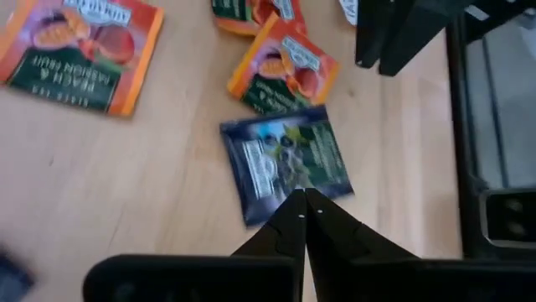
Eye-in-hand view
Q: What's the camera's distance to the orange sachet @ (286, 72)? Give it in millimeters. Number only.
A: 189
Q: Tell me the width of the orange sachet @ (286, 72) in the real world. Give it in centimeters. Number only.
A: 6.5
